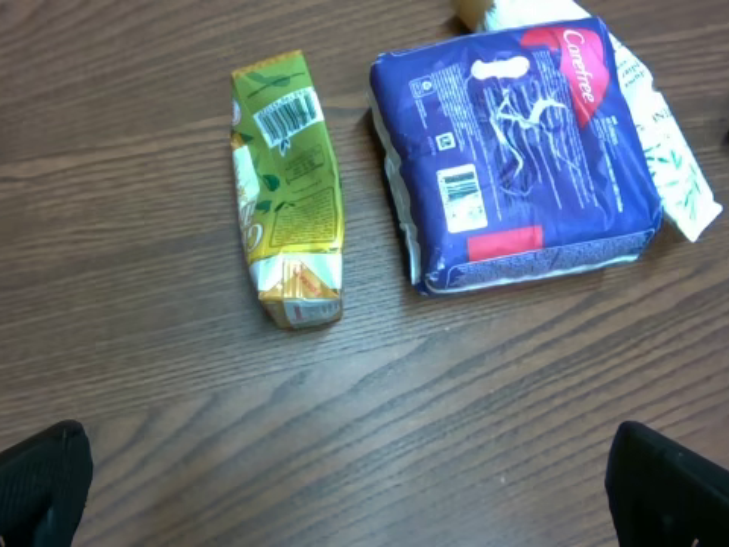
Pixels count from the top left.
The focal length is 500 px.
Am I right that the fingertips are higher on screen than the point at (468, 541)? Yes.
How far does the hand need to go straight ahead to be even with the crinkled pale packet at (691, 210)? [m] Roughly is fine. Approximately 0.19m.
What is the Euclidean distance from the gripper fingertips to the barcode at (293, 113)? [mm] Approximately 188mm.
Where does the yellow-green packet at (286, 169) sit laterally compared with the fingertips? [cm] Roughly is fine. 3cm to the left.
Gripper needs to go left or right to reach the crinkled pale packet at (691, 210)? Right.
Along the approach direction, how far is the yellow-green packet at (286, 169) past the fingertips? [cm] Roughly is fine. Approximately 18cm.
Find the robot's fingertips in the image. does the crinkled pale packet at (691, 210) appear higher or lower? Higher.
